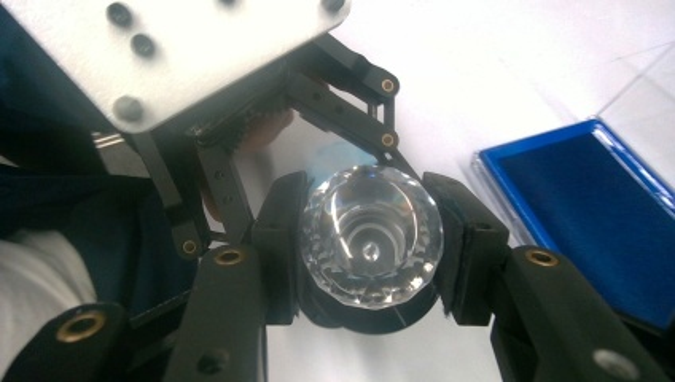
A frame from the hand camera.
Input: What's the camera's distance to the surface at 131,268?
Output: around 26.4 centimetres
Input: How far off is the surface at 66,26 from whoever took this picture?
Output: around 6.9 centimetres
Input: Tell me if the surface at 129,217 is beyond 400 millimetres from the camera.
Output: no
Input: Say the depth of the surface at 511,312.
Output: around 6.8 centimetres
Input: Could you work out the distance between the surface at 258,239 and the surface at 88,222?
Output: around 26.6 centimetres
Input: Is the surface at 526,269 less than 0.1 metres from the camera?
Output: yes
